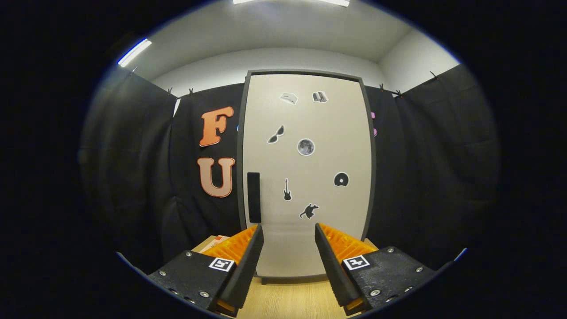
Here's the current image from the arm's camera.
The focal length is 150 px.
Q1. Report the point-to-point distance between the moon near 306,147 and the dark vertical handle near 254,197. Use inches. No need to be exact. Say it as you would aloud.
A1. eight inches

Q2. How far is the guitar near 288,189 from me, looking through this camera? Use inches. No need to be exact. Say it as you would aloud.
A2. fifteen inches

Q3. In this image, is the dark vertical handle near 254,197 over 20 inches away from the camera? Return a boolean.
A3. false

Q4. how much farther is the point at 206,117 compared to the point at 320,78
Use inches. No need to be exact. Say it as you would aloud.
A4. twenty-two inches

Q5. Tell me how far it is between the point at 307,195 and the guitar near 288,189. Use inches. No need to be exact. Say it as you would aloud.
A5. two inches

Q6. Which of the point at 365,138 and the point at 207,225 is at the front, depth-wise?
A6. the point at 365,138

